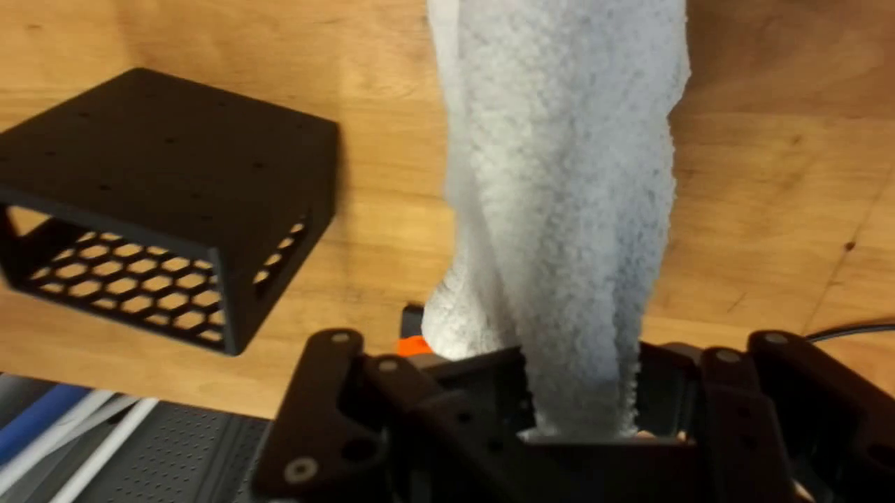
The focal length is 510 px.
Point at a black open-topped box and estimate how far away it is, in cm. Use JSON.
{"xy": [175, 172], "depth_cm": 25.9}
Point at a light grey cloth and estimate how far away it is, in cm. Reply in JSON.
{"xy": [563, 70], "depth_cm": 11.0}
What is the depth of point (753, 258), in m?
0.313
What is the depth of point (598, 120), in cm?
11.3
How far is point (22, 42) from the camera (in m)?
0.337
